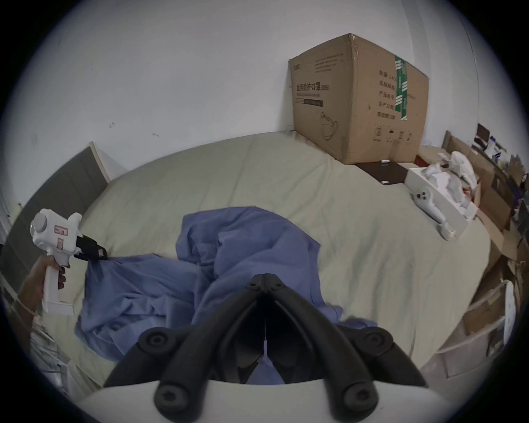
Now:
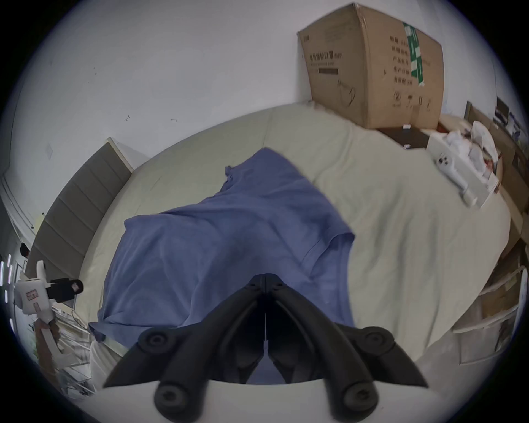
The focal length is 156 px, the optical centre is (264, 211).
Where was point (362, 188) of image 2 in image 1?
[338, 227]
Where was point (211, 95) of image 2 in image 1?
[195, 115]
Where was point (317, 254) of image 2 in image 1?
hidden
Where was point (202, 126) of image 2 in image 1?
[182, 145]
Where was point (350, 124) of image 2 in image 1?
[329, 157]
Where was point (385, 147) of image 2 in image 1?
[363, 183]
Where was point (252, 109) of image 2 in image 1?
[234, 134]
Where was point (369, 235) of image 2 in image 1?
[343, 278]
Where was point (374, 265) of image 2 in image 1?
[347, 310]
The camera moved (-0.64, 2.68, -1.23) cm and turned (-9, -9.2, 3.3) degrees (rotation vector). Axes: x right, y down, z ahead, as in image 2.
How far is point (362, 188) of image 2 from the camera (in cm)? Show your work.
Same point in image 1: (338, 227)
Lens distortion: too large to triangulate
Depth by eye: about 28.0 cm
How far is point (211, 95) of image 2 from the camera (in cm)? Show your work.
Same point in image 1: (195, 115)
Lens distortion: too large to triangulate
Depth by eye: about 76.4 cm
